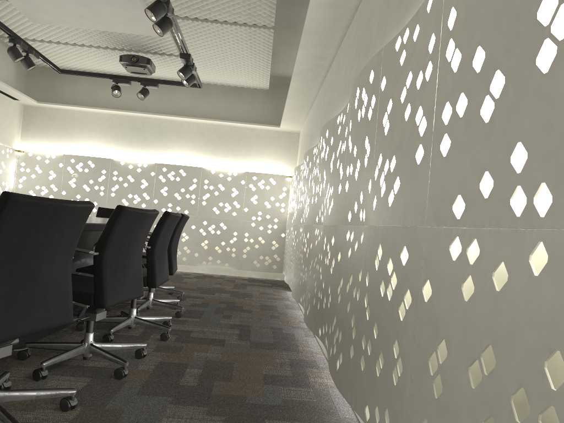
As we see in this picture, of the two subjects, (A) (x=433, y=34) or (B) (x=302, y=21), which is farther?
(B) (x=302, y=21)

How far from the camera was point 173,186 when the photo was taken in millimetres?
6444

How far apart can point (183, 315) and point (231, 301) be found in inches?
35.2

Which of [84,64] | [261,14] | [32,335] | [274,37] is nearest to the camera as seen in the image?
[32,335]

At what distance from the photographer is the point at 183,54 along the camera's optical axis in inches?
157

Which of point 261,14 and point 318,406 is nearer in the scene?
point 318,406

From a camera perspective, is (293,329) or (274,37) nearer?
(293,329)

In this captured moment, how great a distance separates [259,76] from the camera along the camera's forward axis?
585 centimetres

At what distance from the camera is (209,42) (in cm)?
489

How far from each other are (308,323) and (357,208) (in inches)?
50.3

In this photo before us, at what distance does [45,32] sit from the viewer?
5007 millimetres

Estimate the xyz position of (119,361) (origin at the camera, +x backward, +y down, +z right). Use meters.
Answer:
(-2.15, 0.66, -0.71)

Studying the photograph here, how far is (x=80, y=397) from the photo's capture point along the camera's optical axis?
6.15ft

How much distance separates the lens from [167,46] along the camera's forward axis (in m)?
5.10

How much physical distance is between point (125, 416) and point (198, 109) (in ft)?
17.6

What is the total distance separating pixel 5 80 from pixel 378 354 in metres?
6.19

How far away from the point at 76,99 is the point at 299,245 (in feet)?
13.2

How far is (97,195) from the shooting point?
640 cm

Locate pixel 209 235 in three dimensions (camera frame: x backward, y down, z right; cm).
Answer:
(-645, 32, -96)

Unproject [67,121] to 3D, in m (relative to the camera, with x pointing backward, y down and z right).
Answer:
(-6.54, -1.21, -2.87)

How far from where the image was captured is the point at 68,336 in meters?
2.75

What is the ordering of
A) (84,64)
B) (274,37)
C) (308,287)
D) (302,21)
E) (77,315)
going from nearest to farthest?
(77,315), (308,287), (302,21), (274,37), (84,64)

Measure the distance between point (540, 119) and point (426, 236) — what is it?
465 millimetres
